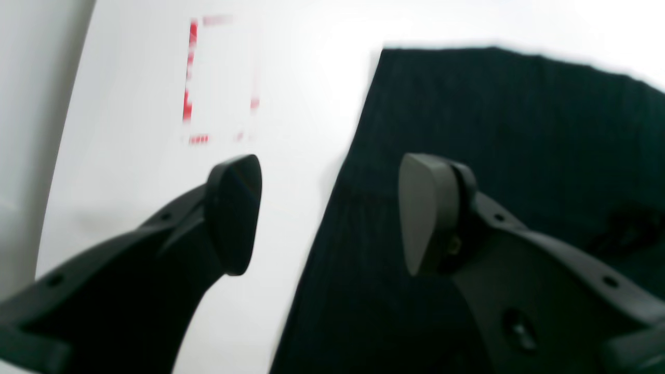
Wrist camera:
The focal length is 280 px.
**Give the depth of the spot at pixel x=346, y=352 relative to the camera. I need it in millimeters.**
218 mm

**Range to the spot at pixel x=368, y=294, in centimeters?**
22.7 cm

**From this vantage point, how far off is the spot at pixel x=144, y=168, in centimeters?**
29.3 cm

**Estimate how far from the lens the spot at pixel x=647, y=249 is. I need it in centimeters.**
20.7 cm

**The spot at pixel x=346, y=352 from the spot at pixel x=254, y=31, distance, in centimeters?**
33.9 cm

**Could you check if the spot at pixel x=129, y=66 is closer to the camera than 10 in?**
No

